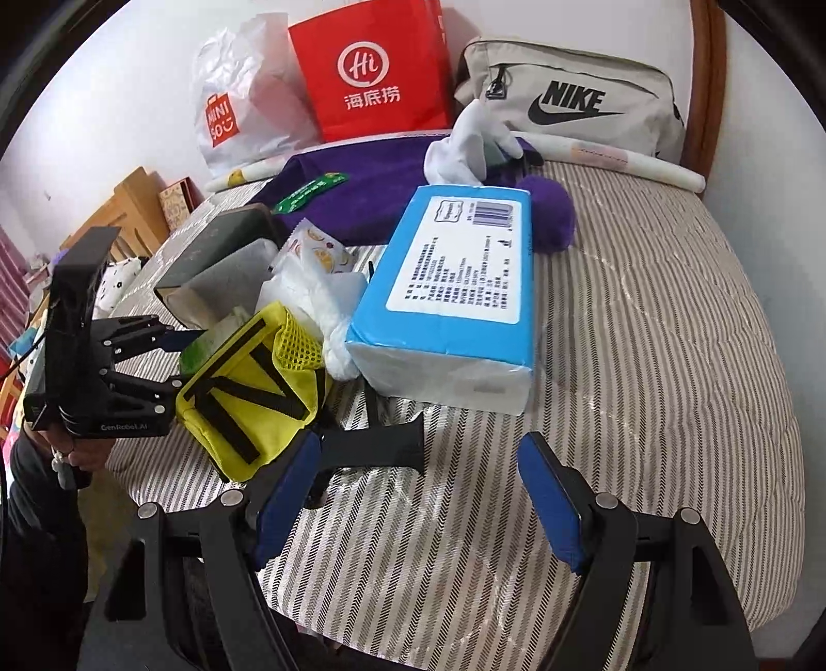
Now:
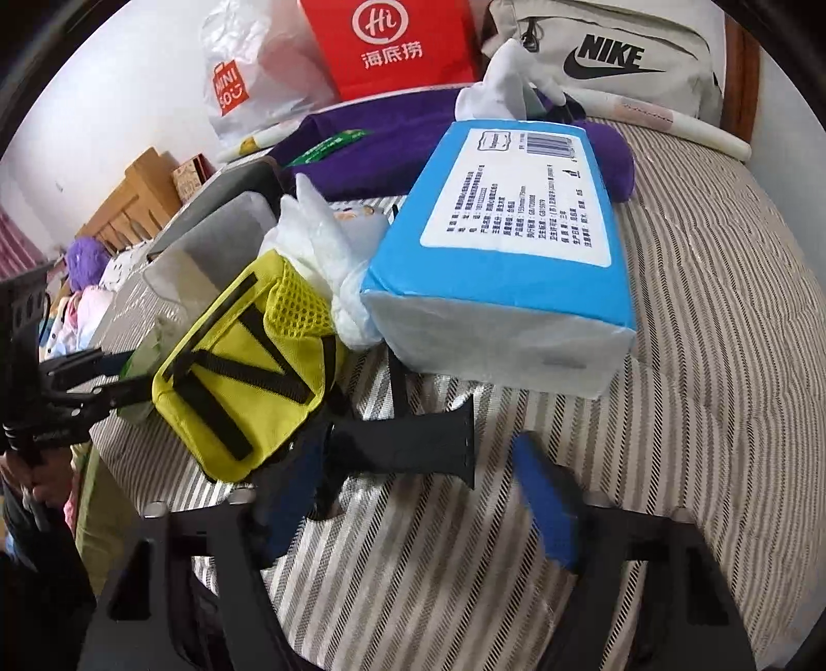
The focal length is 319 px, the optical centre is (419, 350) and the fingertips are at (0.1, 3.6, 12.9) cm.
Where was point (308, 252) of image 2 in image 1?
[306, 303]
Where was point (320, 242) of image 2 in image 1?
[318, 300]
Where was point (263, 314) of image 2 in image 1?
[270, 352]
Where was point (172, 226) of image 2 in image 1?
[176, 261]
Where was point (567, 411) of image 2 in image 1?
[497, 424]
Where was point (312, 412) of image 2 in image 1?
[308, 425]
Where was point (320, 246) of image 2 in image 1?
[318, 303]
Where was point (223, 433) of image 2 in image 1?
[236, 442]
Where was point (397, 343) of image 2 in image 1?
[370, 376]
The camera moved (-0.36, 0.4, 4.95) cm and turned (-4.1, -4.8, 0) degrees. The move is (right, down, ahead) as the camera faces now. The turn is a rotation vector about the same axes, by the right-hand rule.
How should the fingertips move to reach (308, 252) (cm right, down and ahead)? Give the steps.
Match in image 1: (306, 303)
Lens distortion: too large to triangulate
Estimated depth: about 12.3 cm
Right of the camera: about -4.7 cm
Down from the camera: about -4.1 cm
From the fingertips = (right, down, depth) - fingertips = (-4.7, -4.1, 12.3) - (0.1, 3.6, 12.9) = (-4.8, -7.7, -0.6) cm
Between the fingers? no
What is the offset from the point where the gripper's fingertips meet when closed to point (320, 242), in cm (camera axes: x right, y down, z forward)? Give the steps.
Match in image 1: (318, 300)
Lens distortion: too large to triangulate
Estimated depth: about 11.9 cm
Right of the camera: about -4.0 cm
Down from the camera: about -4.4 cm
From the fingertips = (right, down, depth) - fingertips = (-4.0, -4.4, 11.9) - (0.1, 3.6, 12.9) = (-4.1, -8.0, -1.0) cm
Between the fingers? no
